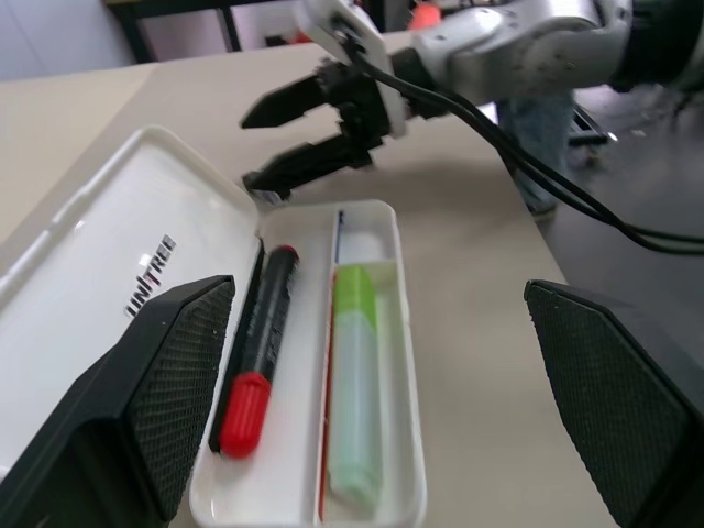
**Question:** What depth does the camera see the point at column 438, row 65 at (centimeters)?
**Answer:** 28.1 centimeters.

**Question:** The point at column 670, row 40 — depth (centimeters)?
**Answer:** 26.8 centimeters.

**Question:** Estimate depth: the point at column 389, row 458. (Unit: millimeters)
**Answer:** 174 millimeters.

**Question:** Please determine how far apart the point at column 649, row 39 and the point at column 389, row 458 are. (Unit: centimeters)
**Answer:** 29.5 centimeters.

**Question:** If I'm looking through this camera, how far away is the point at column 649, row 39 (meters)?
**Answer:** 0.268 meters.

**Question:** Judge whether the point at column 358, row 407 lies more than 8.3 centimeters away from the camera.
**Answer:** Yes.

